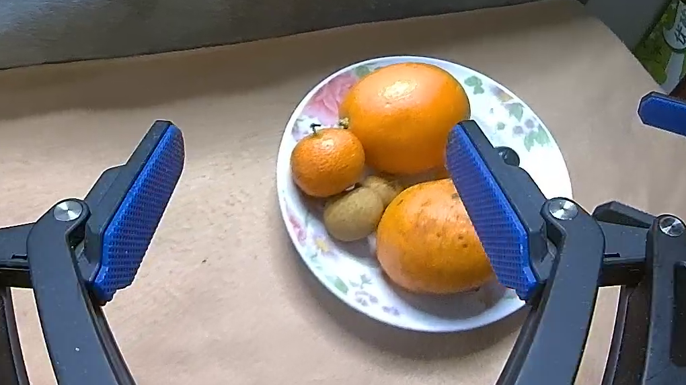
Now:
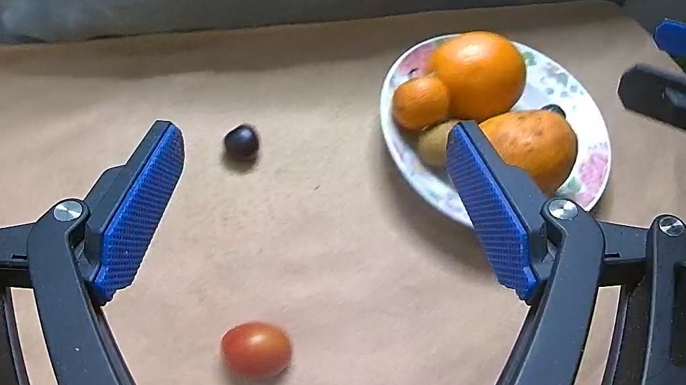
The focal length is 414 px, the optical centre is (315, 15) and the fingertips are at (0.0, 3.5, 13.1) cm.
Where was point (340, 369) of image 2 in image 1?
out of view
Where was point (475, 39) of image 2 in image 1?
[401, 73]
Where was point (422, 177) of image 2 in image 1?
[327, 257]
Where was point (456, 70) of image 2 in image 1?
[374, 122]
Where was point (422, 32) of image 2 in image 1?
[338, 57]
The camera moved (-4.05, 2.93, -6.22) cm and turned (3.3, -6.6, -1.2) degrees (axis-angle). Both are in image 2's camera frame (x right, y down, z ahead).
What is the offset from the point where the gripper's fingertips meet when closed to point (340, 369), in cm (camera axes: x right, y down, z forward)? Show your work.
Match in image 1: out of view, so can't triangulate
Depth ≈ 15.0 cm
Right of the camera ≈ 1.3 cm
Down from the camera ≈ 17.8 cm
Offset = (right, down, depth) − fingertips = (1.3, 17.8, 15.0) − (0.0, 3.5, 13.1) = (1.3, 14.3, 1.9) cm
Between the fingers? no
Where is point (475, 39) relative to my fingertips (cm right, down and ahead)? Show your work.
Match in image 1: (401, 73)
Lens distortion: small
Corrected for the turn = (401, 73) rotated by (-3.3, 6.6, 1.2) degrees = (452, 102)
Shift in y = 102 − 39 = 63 px
Pixels from centre = 102 − 15 = 87 px
Depth = (focal length × move down − pixels from centre × move ahead) / shift = (414 × 2.93 − 87 × (-6.22)) / 63 = (1213.02 − (-541.14)) / 63 = 1754.16 / 63 = 27.8 cm
Right of the camera ≈ 11.3 cm
Down from the camera ≈ 1.7 cm
Offset = (right, down, depth) − fingertips = (11.3, 1.7, 27.8) − (0.0, 3.5, 13.1) = (11.3, -1.8, 14.7) cm
Between the fingers? no
